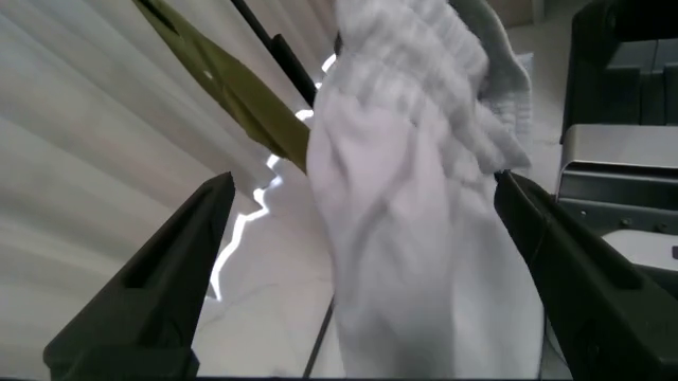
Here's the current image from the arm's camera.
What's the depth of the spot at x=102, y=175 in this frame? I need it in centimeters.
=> It's roughly 111 centimeters from the lens.
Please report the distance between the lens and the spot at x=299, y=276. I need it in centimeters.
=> 133 centimeters from the camera.
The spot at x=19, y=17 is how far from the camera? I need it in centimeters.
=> Roughly 88 centimeters from the viewpoint.
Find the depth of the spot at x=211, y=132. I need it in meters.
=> That's 1.38 meters.
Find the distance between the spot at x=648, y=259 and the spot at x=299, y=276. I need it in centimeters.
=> They're about 114 centimeters apart.
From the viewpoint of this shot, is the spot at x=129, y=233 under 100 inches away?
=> yep
